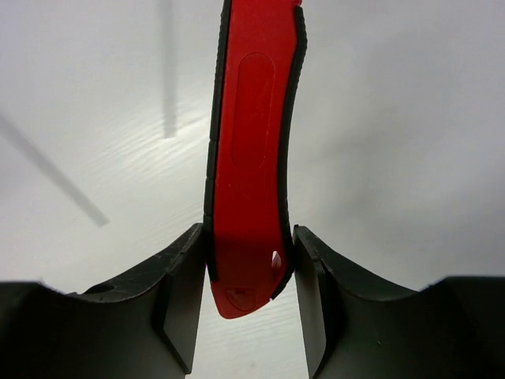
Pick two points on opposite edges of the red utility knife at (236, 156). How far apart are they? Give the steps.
Actual size ≈ 3.1 cm
Edges: (208, 155), (287, 160)
Size in the image = √((287 − 208)² + (160 − 155)²) = 79 px
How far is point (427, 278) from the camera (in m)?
0.209
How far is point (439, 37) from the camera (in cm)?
18.4
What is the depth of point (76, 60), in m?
0.248
